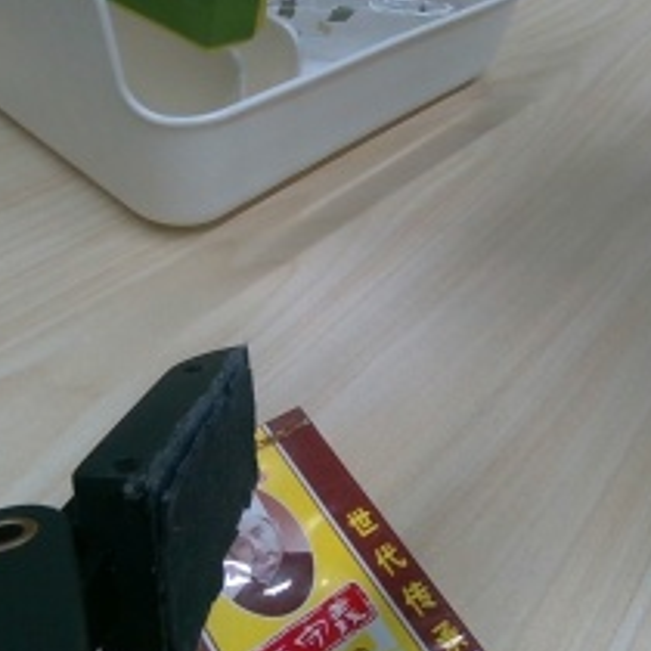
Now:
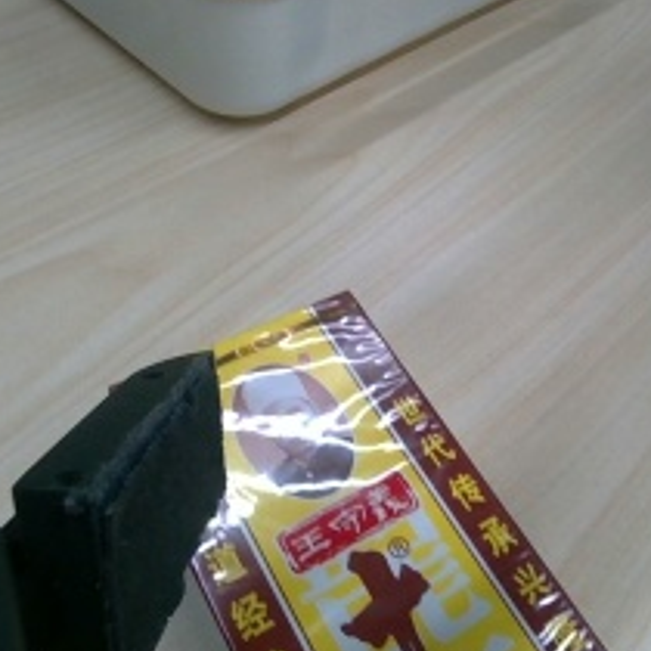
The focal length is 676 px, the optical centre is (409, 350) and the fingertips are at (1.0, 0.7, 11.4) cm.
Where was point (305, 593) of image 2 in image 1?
out of view
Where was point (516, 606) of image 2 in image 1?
out of view
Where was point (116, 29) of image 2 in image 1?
[54, 139]
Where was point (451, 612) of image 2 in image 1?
out of view
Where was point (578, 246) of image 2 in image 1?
[503, 343]
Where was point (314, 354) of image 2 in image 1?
[271, 472]
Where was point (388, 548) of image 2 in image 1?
out of view
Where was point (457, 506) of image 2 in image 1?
[411, 613]
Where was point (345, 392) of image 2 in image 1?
[302, 508]
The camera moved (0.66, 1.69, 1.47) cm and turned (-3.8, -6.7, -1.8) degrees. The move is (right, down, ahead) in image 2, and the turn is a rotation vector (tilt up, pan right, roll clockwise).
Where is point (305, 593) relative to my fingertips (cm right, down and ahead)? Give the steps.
Match in image 1: out of view, so can't triangulate
Depth ≈ 12.3 cm
Right of the camera = (x − centre x) × depth / focal length = (305 − 409) × 12.3 / 676 = -1.9 cm
Down from the camera = (y − centre y) × depth / focal length = (593 − 350) × 12.3 / 676 = 4.4 cm
Offset = (right, down, depth) − fingertips = (-1.9, 4.4, 12.3) − (1.0, 0.7, 11.4) = (-2.9, 3.7, 0.9) cm
Between the fingers? no
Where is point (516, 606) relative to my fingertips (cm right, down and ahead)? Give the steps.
Match in image 1: out of view, so can't triangulate
Depth ≈ 12.7 cm
Right of the camera = (x − centre x) × depth / focal length = (516 − 409) × 12.7 / 676 = 2.0 cm
Down from the camera = (y − centre y) × depth / focal length = (606 − 350) × 12.7 / 676 = 4.8 cm
Offset = (right, down, depth) − fingertips = (2.0, 4.8, 12.7) − (1.0, 0.7, 11.4) = (1.0, 4.1, 1.3) cm
Between the fingers? no
